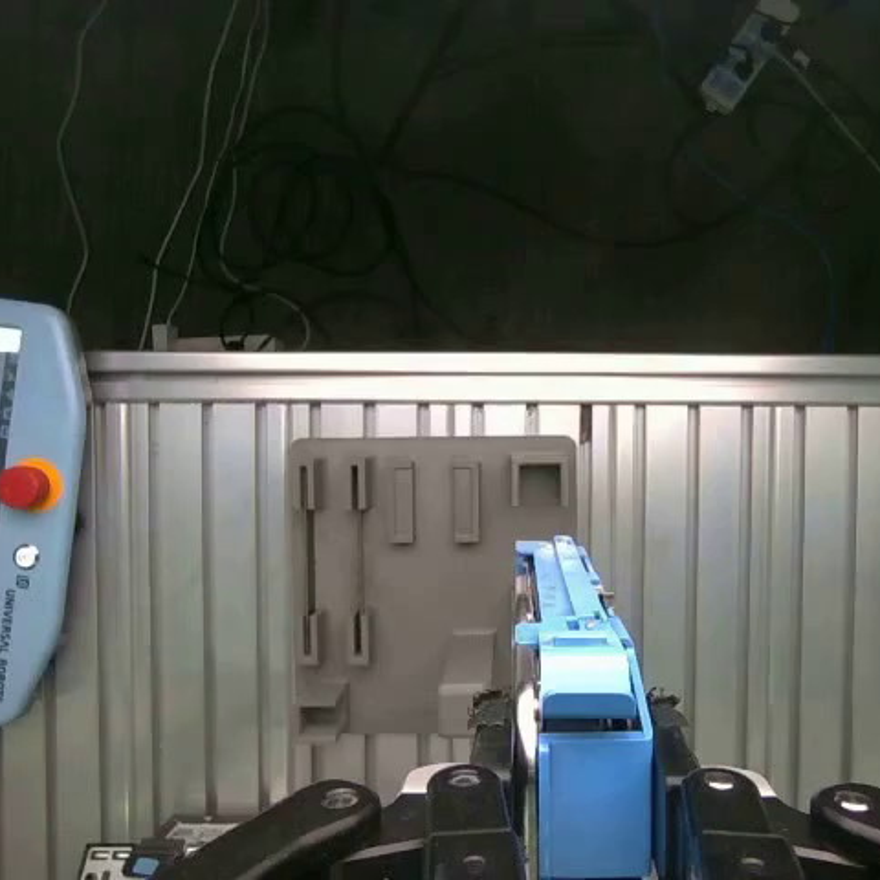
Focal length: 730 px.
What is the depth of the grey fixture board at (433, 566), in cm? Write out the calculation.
Actual size ~ 21.6 cm
Edges: (432, 439), (436, 734)
Size in pixels = sqrt((436 - 432)**2 + (734 - 439)**2) = 295 px
Distance = focal length * actual size / size in pixels = 730 * 21.6 / 295 = 53.5 cm
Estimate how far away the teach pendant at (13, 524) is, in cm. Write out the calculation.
Actual size ~ 28.6 cm
Edges: (13, 301), (13, 717)
Size in pixels = 717 - 301 = 416 px
Distance = focal length * actual size / size in pixels = 730 * 28.6 / 416 = 50.2 cm
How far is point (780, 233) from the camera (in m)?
1.352
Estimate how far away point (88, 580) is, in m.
0.529
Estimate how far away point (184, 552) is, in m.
0.530
